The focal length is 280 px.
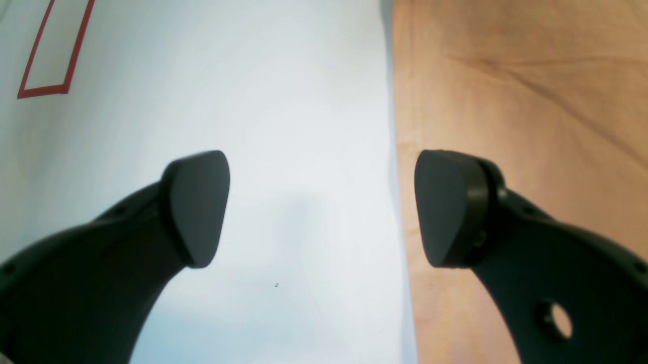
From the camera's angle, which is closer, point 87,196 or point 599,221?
point 599,221

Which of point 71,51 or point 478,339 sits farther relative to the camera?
point 71,51

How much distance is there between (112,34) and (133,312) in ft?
1.099

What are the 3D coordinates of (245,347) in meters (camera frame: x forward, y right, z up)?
(0.191, -0.058, -0.113)

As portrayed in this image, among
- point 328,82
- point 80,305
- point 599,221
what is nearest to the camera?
point 80,305

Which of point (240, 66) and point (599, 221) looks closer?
point (599, 221)

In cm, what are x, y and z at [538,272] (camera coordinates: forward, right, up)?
(6.1, 4.6, -2.0)

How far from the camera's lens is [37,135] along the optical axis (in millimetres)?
271

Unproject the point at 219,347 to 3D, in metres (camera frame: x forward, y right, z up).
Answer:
(0.194, -0.078, -0.116)

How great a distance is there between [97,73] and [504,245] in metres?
0.366

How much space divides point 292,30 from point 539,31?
0.625 ft

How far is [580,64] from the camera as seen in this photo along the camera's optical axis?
0.183 m

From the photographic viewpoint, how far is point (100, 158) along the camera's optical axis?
25.2 centimetres

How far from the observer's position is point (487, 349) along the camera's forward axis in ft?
0.532

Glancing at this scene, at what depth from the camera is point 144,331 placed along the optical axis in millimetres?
206

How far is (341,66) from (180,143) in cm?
15.3

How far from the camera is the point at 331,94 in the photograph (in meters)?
0.220

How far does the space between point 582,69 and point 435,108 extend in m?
0.098

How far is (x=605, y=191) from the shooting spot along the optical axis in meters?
0.165

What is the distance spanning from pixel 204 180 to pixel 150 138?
0.674 ft

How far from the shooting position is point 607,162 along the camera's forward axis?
0.168 meters

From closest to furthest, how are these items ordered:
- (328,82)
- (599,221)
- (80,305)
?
(80,305) → (599,221) → (328,82)

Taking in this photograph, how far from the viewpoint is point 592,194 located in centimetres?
16.6
